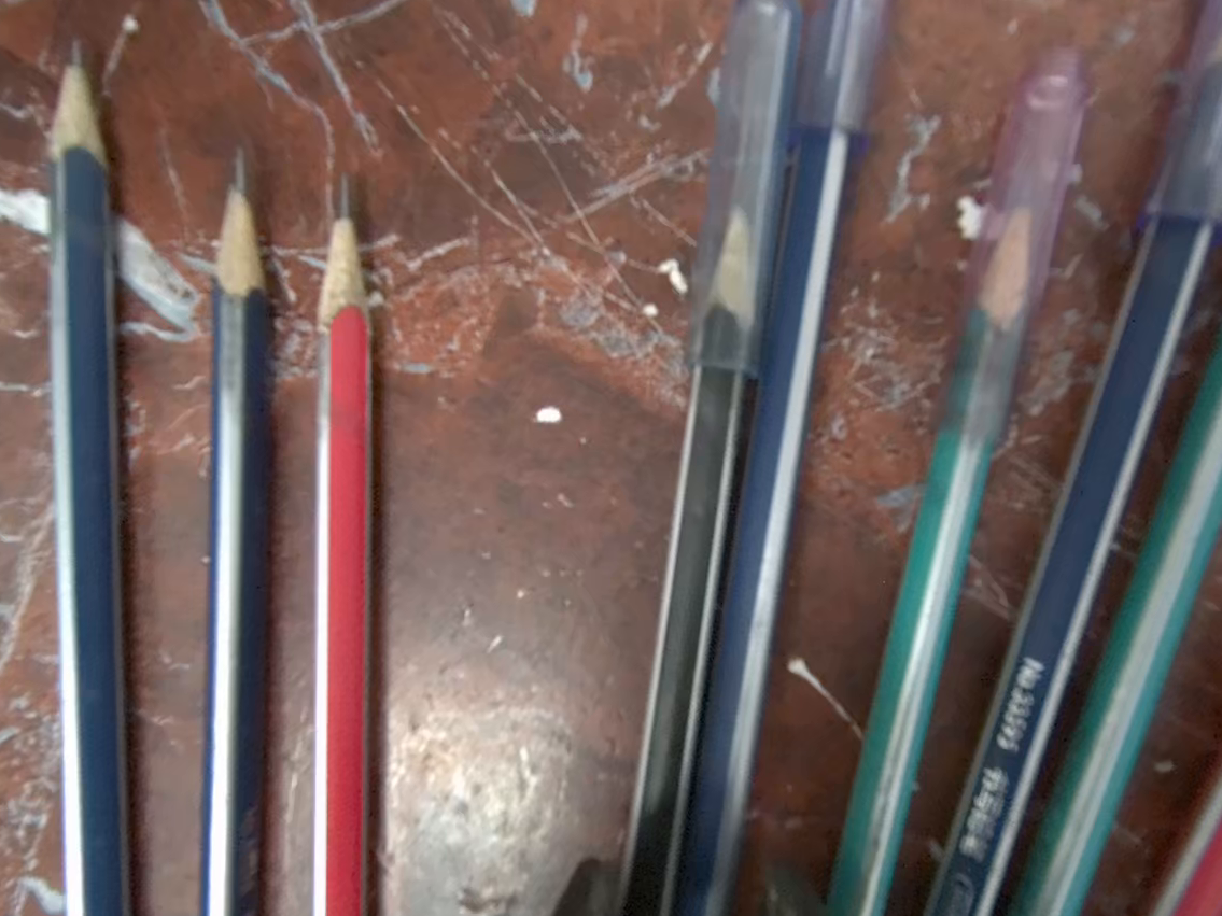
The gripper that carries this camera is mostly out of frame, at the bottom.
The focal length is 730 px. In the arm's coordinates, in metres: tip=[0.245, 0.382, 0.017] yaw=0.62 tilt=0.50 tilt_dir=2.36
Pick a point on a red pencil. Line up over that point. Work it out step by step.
Red pencil: pixel (342, 309)
Going straight down, the gripper lands at: (688, 891)
Offset right in the image ≈ -0.048 m
Offset up in the image ≈ 0.072 m
Image right, in the arm's axes = (cos(yaw), sin(yaw)) = (cos(0.62), sin(0.62)) = (0.814, 0.581)
Image up, in the arm's axes = (-sin(yaw), cos(yaw)) = (-0.581, 0.814)
Move = offset right * image right + offset up * image up = -0.048 * (0.814, 0.581) + 0.072 * (-0.581, 0.814) = (-0.081, 0.031) m
Target = tip + move = (0.245, 0.382) + (-0.081, 0.031) = (0.164, 0.413) m
Length of the move = sqrt((-0.081)^2 + 0.031^2) = 0.087 m
Lined up before moving (within 0.02 m)? 0.087 >= 0.02, so no
